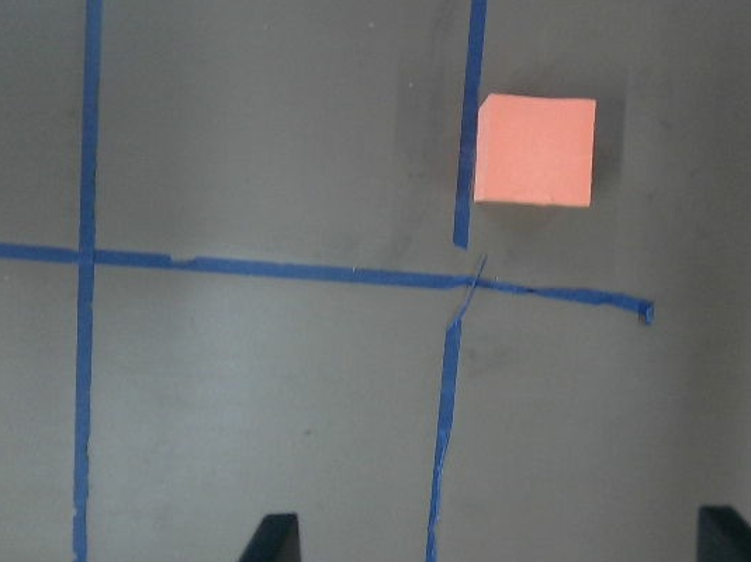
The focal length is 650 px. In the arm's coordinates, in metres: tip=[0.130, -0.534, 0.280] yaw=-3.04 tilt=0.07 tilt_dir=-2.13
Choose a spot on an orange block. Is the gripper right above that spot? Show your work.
Orange block: pixel (535, 141)
Going straight down, the gripper lands at: (448, 356)
Error right in the image ≈ 0.050 m
Error up in the image ≈ 0.132 m
Image right, in the arm's axes = (cos(yaw), sin(yaw)) = (cos(-3.04), sin(-3.04)) = (-0.995, -0.101)
Image up, in the arm's axes = (-sin(yaw), cos(yaw)) = (0.101, -0.995)
Move = error right · image right + error up · image up = 0.050 · (-0.995, -0.101) + 0.132 · (0.101, -0.995) = (-0.036, -0.136) m
Target = tip + move = (0.130, -0.534) + (-0.036, -0.136) = (0.094, -0.670) m
Length of the move = √((-0.036)² + (-0.136)²) = 0.141 m
Lined up (within 0.02 m)? 0.141 ≥ 0.02, so no
